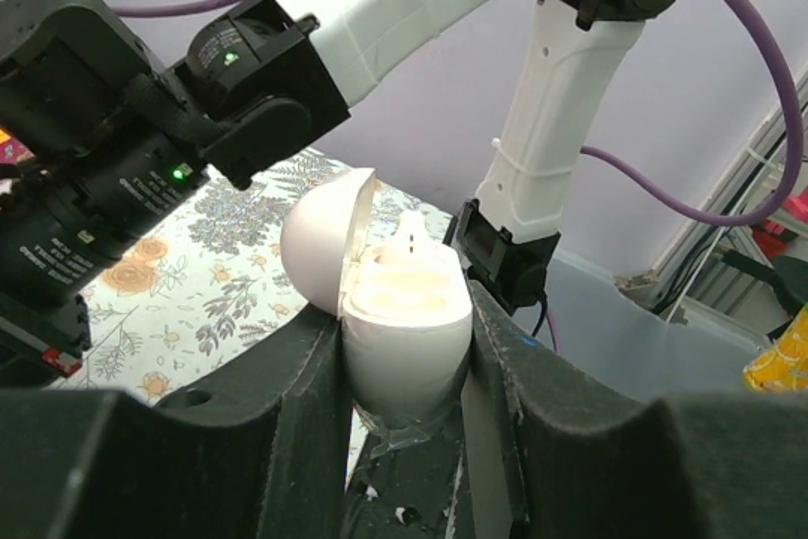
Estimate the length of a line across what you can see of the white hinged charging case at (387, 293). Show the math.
Physical size ≈ 4.8 cm
Edge pixels: (327, 183), (448, 405)
Apparent size = sqrt((448 - 327)^2 + (405 - 183)^2) = 253 px
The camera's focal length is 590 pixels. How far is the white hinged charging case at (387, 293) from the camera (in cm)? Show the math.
Depth = focal length * physical size / apparent size = 590 * 4.8 / 253 = 11.2 cm
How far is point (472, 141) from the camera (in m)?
0.81
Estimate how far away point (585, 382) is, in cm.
8.2
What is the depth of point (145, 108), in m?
0.26
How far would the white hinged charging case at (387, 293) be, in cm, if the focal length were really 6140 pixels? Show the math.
Depth = focal length * physical size / apparent size = 6140 * 4.8 / 253 = 116.5 cm
